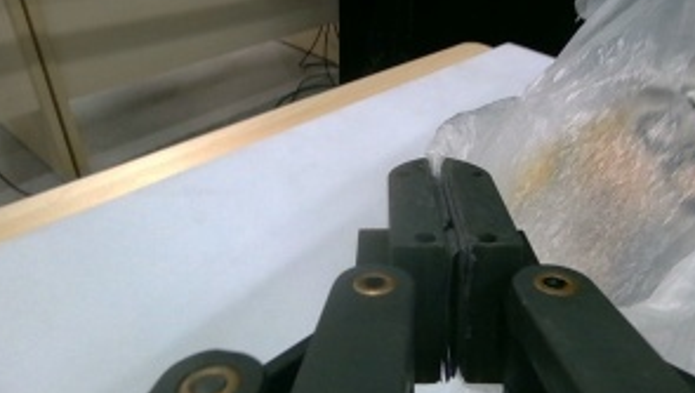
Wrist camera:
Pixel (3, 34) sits 124 centimeters from the camera.
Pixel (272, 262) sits 35 centimeters from the camera.
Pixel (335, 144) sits 47 centimeters from the camera.
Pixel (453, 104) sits 54 centimeters from the camera.
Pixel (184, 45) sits 162 centimeters from the camera.
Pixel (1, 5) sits 121 centimeters from the camera.
